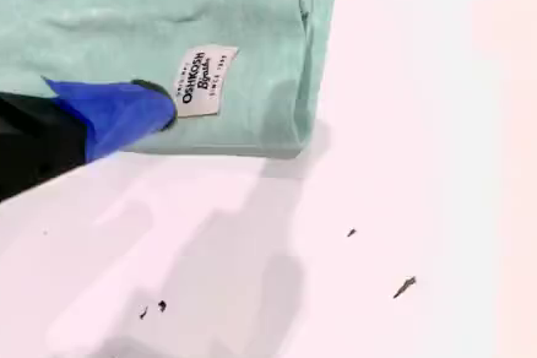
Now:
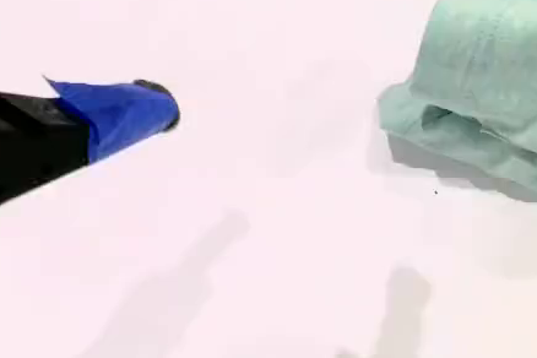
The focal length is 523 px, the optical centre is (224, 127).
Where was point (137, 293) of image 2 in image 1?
out of view
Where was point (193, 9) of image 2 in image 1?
out of view
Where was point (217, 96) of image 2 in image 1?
out of view
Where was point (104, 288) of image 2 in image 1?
out of view
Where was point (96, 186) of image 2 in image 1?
out of view
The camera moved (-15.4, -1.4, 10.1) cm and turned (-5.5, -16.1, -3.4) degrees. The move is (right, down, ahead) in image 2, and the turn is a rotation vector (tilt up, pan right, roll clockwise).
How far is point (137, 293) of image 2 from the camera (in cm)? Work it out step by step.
Same point in image 1: out of view, so can't triangulate
Depth by eye ≈ 27.3 cm
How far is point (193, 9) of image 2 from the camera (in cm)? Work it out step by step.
Same point in image 1: out of view, so can't triangulate
Depth by eye ≈ 29.2 cm
